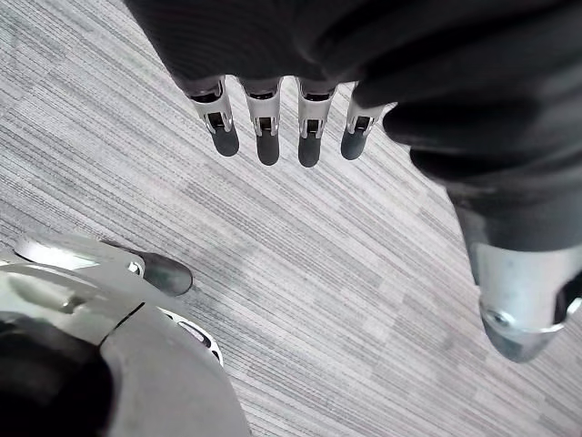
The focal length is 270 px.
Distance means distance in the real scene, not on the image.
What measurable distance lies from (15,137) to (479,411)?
4.104ft

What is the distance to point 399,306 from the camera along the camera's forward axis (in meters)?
0.73

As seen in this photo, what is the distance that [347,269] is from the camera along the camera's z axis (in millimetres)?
689

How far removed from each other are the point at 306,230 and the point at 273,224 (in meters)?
0.08

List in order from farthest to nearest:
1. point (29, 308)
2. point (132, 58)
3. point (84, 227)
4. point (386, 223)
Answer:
point (386, 223)
point (132, 58)
point (84, 227)
point (29, 308)

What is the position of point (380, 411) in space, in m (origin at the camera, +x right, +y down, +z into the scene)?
(0.196, 0.441, 0.667)

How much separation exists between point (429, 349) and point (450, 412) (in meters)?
0.18

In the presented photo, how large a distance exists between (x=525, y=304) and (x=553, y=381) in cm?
127.5

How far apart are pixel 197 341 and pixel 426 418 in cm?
76.8

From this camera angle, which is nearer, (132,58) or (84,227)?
(84,227)

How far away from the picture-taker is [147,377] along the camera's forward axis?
0.420 feet

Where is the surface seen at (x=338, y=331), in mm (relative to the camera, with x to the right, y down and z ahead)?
(94, 248, 656)

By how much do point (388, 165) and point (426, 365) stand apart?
0.55 metres

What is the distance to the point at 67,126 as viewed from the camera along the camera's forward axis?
50.9 centimetres

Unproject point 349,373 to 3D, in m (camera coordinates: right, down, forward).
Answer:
(0.119, 0.344, 0.652)

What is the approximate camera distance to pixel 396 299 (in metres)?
0.73

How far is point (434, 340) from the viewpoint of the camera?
2.489 feet

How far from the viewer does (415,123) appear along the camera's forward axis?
0.07 meters

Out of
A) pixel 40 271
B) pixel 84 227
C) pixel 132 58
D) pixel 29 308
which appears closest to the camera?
pixel 29 308

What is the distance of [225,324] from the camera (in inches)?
22.40

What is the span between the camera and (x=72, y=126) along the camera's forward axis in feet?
1.68

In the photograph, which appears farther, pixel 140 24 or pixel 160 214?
pixel 160 214

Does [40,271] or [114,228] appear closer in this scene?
[40,271]
